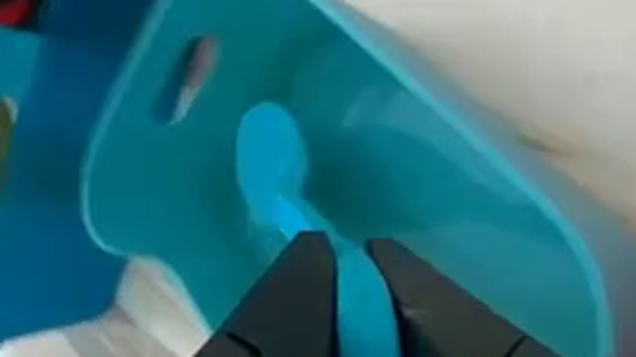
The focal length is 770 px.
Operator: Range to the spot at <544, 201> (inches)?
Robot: About 5.4 inches.
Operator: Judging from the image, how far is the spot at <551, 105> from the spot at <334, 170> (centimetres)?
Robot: About 7.2 centimetres.
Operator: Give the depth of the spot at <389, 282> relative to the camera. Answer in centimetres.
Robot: About 9.0 centimetres.
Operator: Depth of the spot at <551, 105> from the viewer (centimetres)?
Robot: About 20.2 centimetres.
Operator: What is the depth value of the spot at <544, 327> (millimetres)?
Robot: About 196 millimetres.
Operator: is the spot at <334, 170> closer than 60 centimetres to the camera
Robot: Yes.
